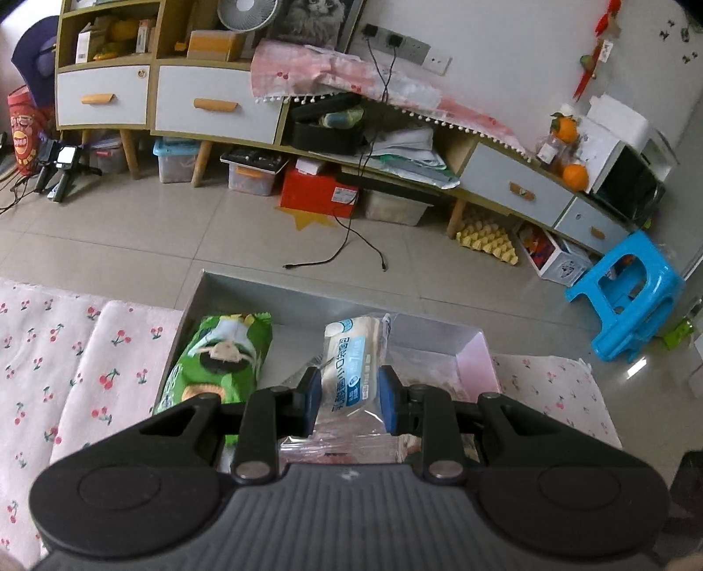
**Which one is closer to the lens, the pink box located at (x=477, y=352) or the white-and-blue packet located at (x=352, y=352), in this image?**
the white-and-blue packet

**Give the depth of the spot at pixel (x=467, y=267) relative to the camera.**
1052 mm

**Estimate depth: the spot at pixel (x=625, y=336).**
904 mm

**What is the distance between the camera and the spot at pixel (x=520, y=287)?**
1096 mm

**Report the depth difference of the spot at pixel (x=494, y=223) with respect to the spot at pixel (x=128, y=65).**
696 mm

